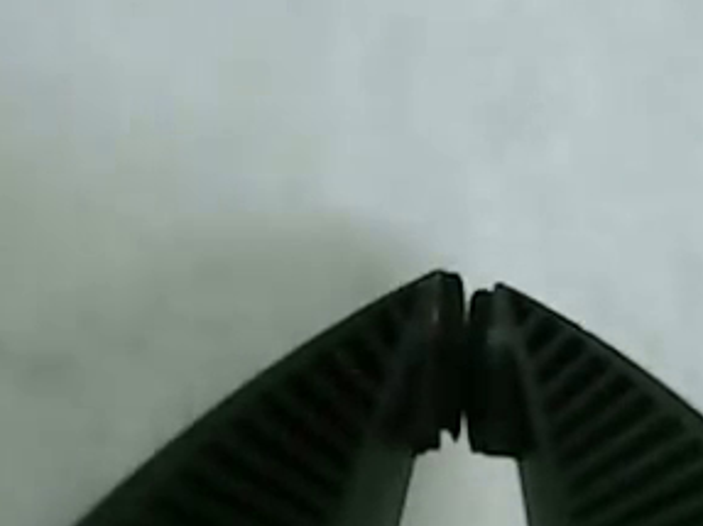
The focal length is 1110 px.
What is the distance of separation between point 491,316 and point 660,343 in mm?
32

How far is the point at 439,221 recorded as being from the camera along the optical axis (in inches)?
5.49

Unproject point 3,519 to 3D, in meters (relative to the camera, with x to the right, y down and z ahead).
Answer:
(-0.039, 0.029, 0.137)

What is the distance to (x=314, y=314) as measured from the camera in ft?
0.460

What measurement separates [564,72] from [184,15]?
1.89 inches

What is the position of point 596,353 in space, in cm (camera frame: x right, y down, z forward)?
(2.5, 0.9, 11.3)

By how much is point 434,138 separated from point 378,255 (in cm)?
1.6

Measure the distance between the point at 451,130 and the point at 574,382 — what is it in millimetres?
41

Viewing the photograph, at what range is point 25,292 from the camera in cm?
13.9

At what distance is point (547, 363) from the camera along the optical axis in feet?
0.373

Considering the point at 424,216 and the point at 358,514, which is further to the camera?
the point at 424,216

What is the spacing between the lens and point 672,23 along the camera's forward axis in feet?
0.461

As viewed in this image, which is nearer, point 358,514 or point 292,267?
point 358,514

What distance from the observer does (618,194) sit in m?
0.141

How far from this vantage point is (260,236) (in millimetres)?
139

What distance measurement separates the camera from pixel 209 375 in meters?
0.140

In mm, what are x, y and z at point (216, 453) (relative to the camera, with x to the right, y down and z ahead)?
(-12, 17, 103)

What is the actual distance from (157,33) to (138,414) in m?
0.046

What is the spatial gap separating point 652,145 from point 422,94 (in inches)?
1.22

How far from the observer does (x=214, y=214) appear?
139 mm
